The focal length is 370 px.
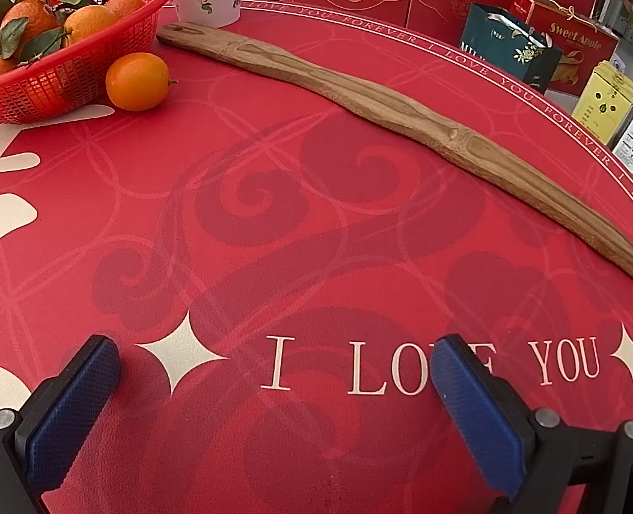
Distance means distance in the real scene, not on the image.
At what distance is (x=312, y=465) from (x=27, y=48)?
0.23 meters

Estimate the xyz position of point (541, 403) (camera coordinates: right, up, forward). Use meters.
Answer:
(0.084, -0.054, 0.110)

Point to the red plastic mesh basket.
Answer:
(41, 89)

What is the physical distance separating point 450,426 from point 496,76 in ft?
0.82

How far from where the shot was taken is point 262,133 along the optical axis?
16.9 centimetres

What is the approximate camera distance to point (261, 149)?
163 mm

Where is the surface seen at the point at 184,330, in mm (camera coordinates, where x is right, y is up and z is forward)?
(-43, -25, 114)

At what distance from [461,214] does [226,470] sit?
134 mm

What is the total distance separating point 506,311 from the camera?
129 millimetres

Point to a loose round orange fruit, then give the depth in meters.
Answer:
(136,81), 0.152 meters

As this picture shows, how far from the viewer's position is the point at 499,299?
0.432ft

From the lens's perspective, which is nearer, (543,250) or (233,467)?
(233,467)

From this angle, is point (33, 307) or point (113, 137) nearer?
point (33, 307)

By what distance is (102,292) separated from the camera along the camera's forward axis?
0.12 m

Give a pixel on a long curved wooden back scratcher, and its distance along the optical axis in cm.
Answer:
(437, 144), 16.8 cm

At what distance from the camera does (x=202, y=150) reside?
0.16 meters

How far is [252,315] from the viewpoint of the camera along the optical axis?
12.0 cm

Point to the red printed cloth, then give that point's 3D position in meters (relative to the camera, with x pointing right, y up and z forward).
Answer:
(282, 197), at (-0.014, 0.024, 0.148)

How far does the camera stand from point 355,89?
18.3 cm

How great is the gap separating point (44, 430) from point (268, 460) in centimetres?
6.2

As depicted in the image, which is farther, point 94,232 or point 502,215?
point 502,215
